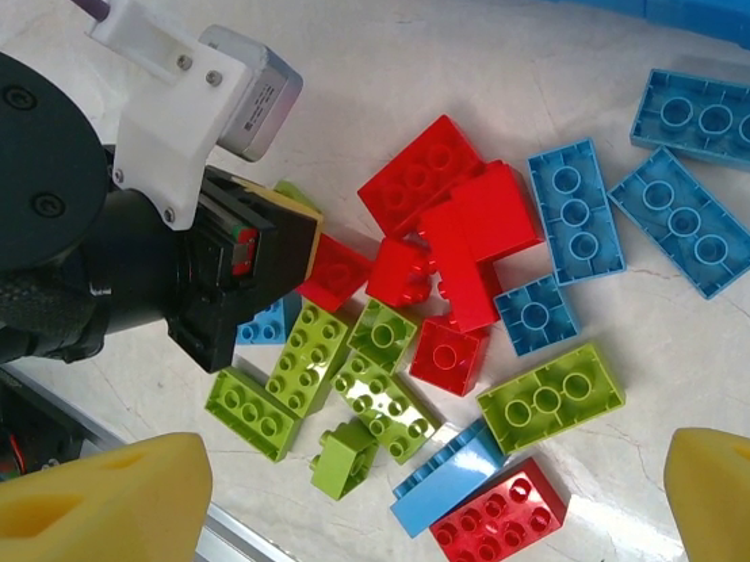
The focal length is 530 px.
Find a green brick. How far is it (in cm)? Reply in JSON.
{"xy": [570, 390], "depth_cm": 25.1}
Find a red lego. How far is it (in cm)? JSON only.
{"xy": [521, 509], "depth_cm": 26.0}
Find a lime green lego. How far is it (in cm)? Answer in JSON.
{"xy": [393, 412], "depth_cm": 29.6}
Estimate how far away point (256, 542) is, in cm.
34.4
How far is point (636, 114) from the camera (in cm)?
23.5
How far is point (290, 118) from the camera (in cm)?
33.5
